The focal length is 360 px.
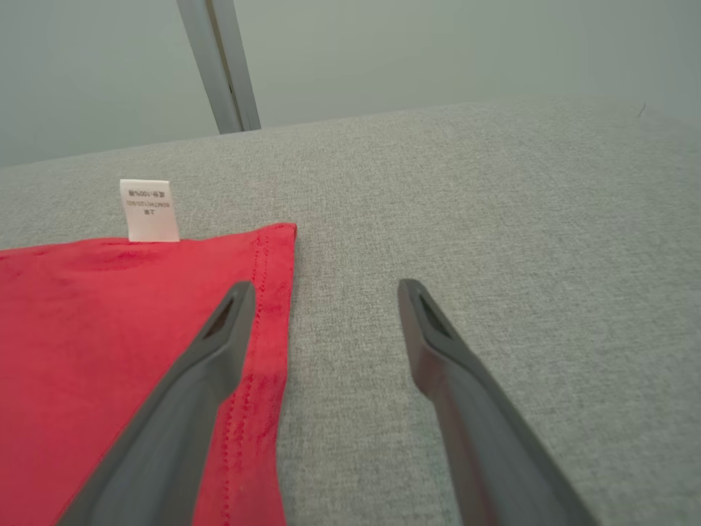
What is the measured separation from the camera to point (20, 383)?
13.3 centimetres

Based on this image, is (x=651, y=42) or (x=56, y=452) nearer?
(x=56, y=452)

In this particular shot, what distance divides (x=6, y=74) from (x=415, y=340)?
2.460 ft

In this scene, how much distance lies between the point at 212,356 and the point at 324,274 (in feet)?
0.34

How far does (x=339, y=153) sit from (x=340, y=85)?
0.36 m

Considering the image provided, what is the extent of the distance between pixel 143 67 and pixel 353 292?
0.57 m

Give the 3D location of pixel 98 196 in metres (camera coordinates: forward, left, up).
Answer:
(0.240, 0.181, 0.048)

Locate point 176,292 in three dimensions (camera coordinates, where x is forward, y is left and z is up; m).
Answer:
(0.161, 0.081, -0.014)

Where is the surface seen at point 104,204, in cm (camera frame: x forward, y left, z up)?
(23.1, 17.0, 4.1)

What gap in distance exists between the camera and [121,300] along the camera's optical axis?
158mm

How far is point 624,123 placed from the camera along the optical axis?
0.29 metres

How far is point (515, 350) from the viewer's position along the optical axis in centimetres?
14.7

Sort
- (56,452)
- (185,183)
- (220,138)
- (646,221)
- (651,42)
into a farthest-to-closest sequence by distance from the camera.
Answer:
1. (651,42)
2. (220,138)
3. (185,183)
4. (646,221)
5. (56,452)

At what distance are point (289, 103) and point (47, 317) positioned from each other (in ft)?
1.70

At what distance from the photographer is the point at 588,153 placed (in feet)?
0.84

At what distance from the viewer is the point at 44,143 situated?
0.57 metres

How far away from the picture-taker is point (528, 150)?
260 millimetres

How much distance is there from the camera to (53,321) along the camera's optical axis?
0.15m

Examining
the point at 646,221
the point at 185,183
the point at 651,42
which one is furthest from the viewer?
the point at 651,42

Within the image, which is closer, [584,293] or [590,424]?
[590,424]

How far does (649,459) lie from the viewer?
0.12m

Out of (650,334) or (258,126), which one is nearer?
(650,334)
